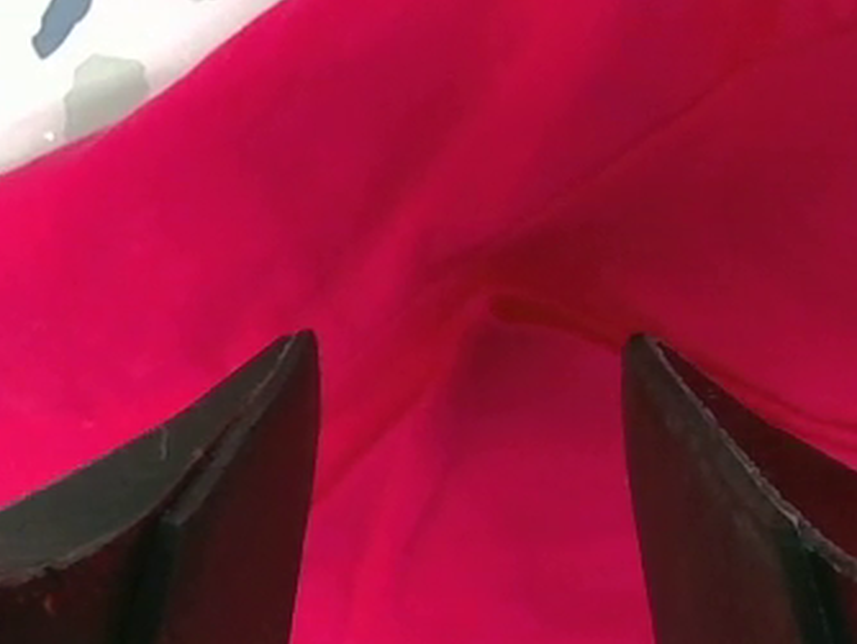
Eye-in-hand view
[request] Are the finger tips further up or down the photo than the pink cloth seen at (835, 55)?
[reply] Down
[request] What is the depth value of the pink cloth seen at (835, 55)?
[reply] 14.3 centimetres
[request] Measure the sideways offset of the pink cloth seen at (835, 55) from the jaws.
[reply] Right by 5.2 centimetres
